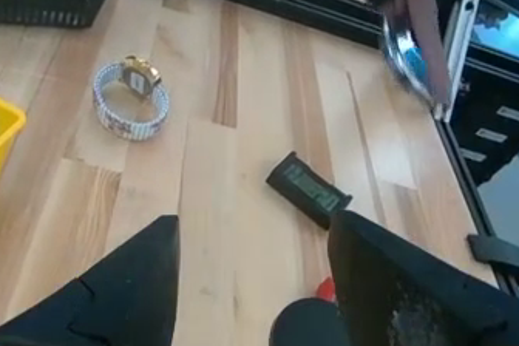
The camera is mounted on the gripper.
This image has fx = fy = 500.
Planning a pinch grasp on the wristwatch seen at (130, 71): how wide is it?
About 5.6 cm
